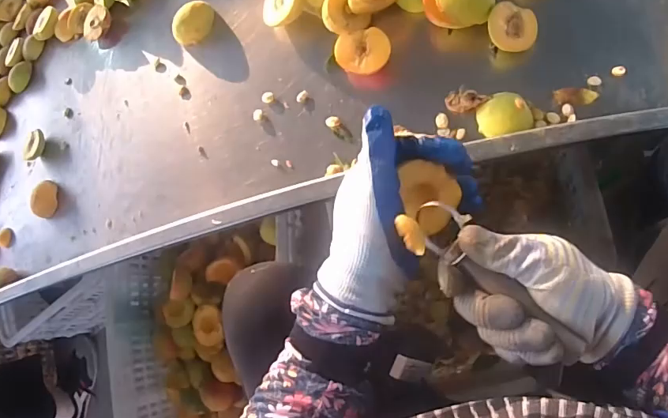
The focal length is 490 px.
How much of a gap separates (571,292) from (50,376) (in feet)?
4.18

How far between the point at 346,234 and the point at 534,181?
0.49m

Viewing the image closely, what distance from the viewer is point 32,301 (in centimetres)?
95.4

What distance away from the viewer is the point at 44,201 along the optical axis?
26.23 inches

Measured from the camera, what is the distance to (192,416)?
815 millimetres

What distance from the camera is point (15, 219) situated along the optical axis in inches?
27.88

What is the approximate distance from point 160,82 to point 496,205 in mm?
532

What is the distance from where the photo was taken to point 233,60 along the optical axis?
609mm

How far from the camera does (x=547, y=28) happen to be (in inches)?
19.78

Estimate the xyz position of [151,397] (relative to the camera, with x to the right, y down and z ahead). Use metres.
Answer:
(-0.355, 0.340, 0.824)

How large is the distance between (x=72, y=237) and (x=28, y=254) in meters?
0.12

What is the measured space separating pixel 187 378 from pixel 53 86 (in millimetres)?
585

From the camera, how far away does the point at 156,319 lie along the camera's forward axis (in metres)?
0.88

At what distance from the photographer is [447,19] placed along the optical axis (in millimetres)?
495

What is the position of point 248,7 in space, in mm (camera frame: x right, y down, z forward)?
(-121, -281, 624)

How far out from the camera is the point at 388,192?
13.03 inches

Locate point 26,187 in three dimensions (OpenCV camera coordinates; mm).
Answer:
(-528, -58, 711)
